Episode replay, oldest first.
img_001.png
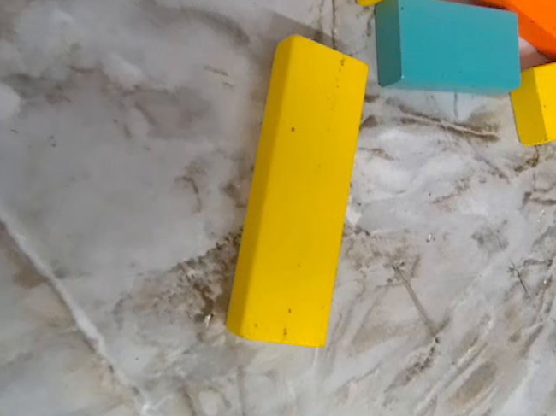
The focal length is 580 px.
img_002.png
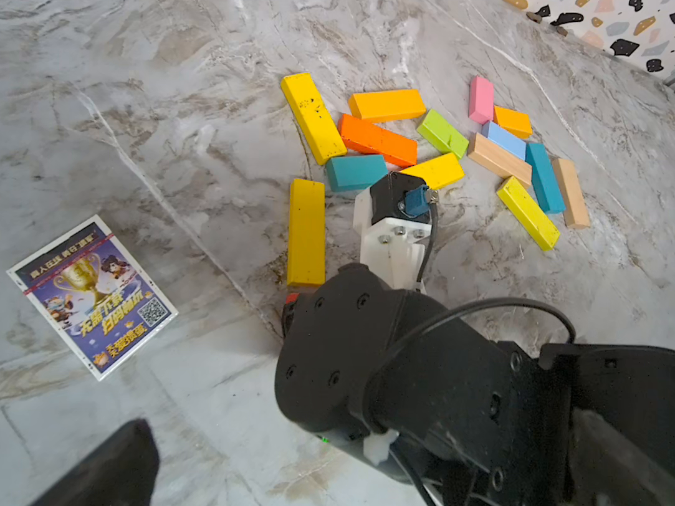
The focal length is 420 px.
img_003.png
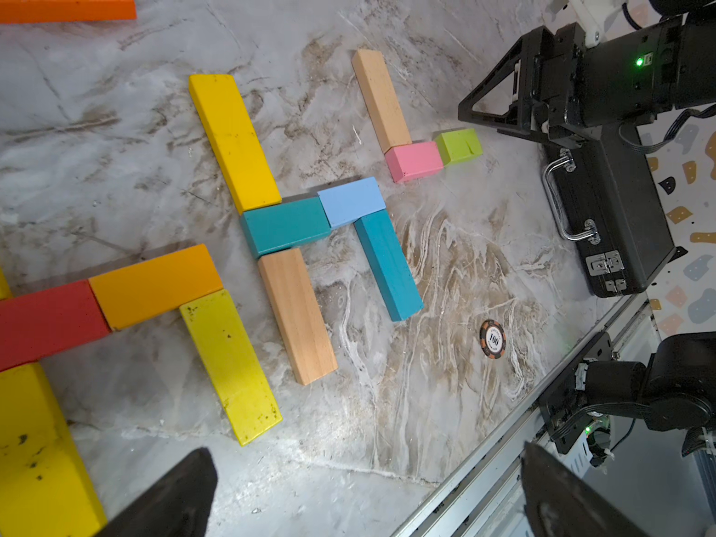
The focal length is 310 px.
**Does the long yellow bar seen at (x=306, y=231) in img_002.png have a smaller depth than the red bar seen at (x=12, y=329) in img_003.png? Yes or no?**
No.

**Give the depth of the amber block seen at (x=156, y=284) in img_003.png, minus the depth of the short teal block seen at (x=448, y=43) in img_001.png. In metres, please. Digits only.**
-0.037

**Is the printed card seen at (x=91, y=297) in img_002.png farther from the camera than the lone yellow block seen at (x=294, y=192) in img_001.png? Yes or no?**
Yes.

